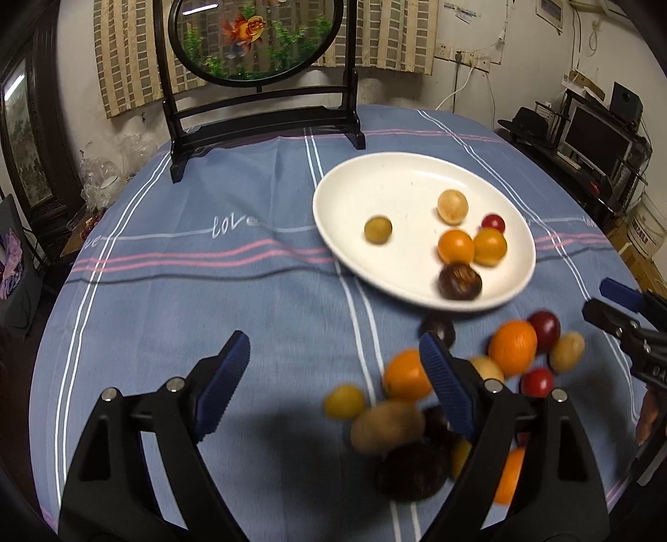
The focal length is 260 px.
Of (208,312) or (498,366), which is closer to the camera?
(498,366)

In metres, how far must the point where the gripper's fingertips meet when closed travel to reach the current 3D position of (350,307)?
0.074

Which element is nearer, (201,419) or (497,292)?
(201,419)

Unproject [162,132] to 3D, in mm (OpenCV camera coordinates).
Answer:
(-791, -611, 875)

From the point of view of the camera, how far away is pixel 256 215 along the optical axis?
28.5cm

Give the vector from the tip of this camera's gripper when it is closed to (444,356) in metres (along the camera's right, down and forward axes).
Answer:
(0.045, 0.002, -0.039)

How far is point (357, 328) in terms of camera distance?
196 mm

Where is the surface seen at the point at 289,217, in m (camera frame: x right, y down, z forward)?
(-0.051, -0.054, 0.291)

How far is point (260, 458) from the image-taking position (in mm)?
130

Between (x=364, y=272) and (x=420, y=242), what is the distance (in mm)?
98

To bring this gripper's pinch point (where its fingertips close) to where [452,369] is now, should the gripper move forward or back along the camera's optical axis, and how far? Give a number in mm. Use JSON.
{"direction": "back", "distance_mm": 48}

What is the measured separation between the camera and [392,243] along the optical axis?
0.841 feet

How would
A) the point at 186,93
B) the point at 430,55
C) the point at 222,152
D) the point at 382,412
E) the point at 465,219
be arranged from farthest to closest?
the point at 186,93
the point at 430,55
the point at 222,152
the point at 465,219
the point at 382,412

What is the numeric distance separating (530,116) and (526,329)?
1297 mm

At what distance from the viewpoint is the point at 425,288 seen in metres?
0.219

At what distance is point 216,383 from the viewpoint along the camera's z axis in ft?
0.251

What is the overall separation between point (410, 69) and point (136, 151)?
1.296 metres

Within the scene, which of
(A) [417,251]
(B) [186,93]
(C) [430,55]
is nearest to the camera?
(A) [417,251]

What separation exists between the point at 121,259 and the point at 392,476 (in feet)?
1.133

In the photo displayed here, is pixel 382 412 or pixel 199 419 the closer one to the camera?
pixel 199 419

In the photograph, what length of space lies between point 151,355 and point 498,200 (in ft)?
1.405

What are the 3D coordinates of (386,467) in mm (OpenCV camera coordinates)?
(31, 119, 113)

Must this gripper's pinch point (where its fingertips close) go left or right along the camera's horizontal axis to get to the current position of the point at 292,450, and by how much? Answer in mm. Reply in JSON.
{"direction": "left", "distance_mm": 27}

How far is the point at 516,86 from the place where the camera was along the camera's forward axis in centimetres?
87.5

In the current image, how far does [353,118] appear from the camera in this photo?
16.78 inches

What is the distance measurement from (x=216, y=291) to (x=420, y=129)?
20.09 inches

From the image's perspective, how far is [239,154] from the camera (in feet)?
1.304
